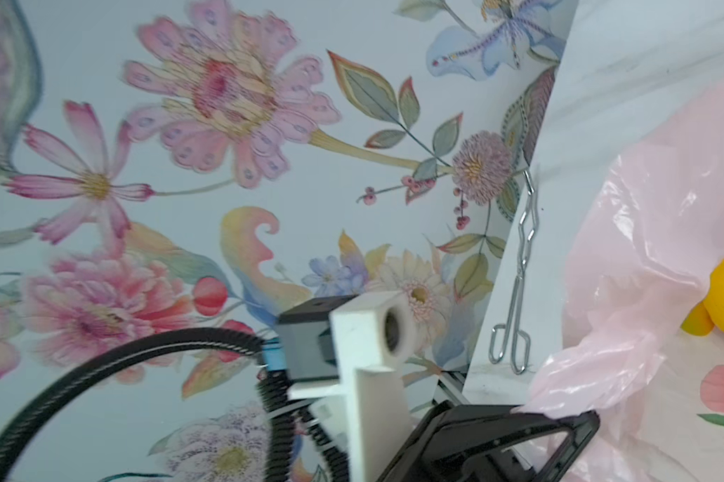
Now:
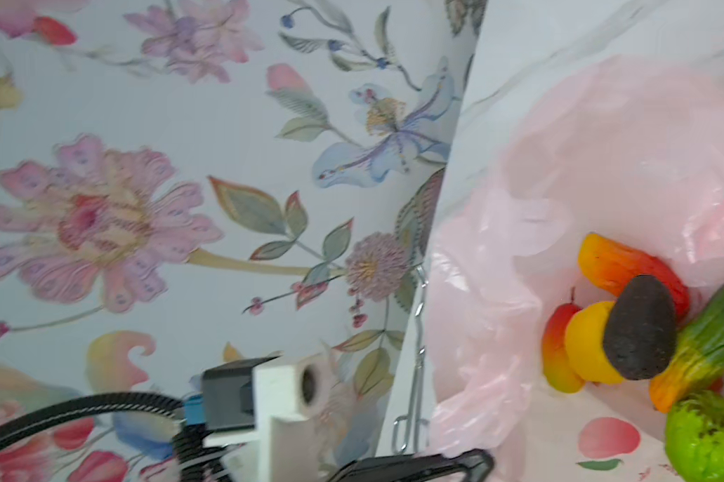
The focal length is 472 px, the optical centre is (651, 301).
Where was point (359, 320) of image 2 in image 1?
[463, 222]
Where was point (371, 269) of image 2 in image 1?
[476, 170]
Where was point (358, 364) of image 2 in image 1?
[459, 267]
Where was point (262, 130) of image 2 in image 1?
[380, 4]
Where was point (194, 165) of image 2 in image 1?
[315, 37]
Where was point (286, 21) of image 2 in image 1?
out of view
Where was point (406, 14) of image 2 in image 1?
out of view
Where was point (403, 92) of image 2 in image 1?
out of view
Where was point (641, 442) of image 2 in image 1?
out of view
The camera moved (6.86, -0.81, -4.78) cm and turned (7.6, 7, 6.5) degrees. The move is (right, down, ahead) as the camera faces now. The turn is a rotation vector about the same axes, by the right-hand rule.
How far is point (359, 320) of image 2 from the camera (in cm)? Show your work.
Same point in image 1: (463, 222)
Lens distortion: small
Without the rotation = (463, 222) rotated by (-7.6, -7, -6.5) degrees = (390, 309)
Parallax in x = 390 - 359 = 31 px
Pixels from centre = 390 - 651 = -261 px
Depth = (focal length × move right - pixels from centre × move ahead) / parallax = (472 × 6.86 - (-261) × (-4.78)) / 31 = (3237.92 - 1247.58) / 31 = 1990.34 / 31 = 64.2 cm
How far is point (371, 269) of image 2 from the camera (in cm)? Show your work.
Same point in image 1: (476, 170)
Lens distortion: small, but non-square pixels can throw off triangulation
Depth ≈ 65.0 cm
